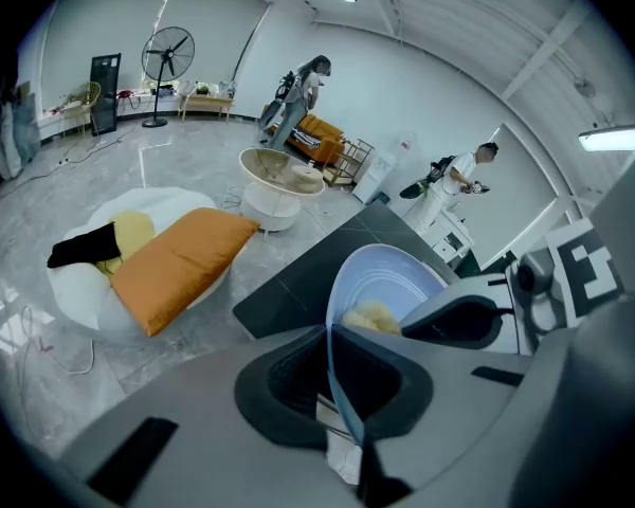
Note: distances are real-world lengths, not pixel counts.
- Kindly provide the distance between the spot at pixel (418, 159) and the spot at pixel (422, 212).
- 1.071 m
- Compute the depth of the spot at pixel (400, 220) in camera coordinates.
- 0.408 m
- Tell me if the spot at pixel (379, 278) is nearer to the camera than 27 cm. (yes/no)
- yes
